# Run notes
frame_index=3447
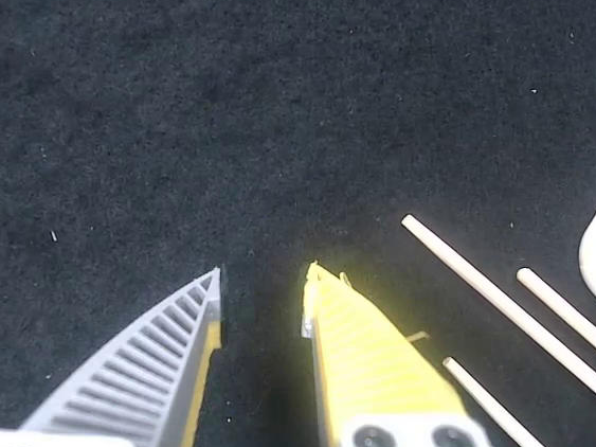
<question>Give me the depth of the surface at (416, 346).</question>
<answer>170mm.</answer>
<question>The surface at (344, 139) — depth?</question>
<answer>182mm.</answer>
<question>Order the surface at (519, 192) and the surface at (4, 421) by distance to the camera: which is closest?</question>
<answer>The surface at (4, 421).</answer>
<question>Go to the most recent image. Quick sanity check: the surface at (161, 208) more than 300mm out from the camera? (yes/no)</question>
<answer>No.</answer>
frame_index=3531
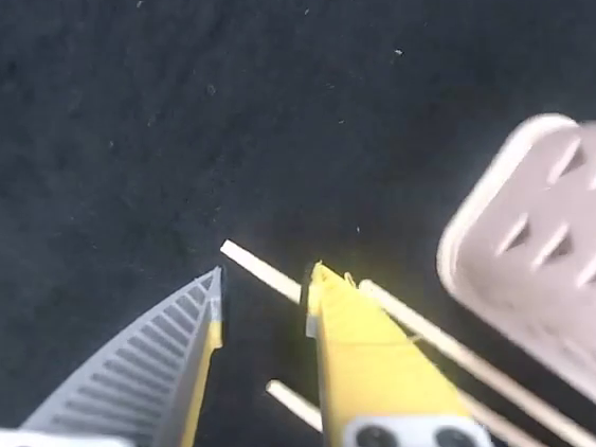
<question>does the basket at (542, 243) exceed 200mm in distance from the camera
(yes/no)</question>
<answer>No.</answer>
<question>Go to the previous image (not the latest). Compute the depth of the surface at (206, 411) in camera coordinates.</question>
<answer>153mm.</answer>
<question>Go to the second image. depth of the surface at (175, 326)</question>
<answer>107mm.</answer>
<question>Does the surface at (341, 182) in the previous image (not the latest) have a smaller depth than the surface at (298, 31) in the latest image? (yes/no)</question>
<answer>No.</answer>
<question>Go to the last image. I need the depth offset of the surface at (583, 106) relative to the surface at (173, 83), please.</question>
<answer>24mm.</answer>
